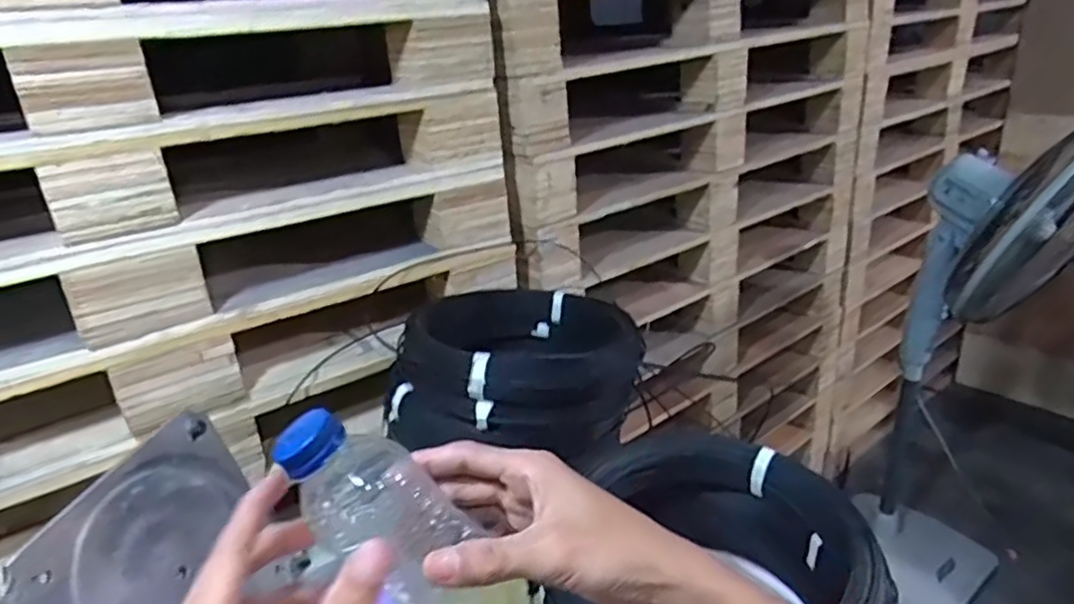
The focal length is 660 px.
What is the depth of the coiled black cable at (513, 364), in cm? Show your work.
Opposite edges: (392, 364), (636, 380)
True size ≈ 31.8 cm
Size in pixels = √((636 − 392)² + (380 − 364)²) = 245 px
Depth = focal length × true size ÷ size in pixels = 660 × 31.8 ÷ 245 = 85.7 cm
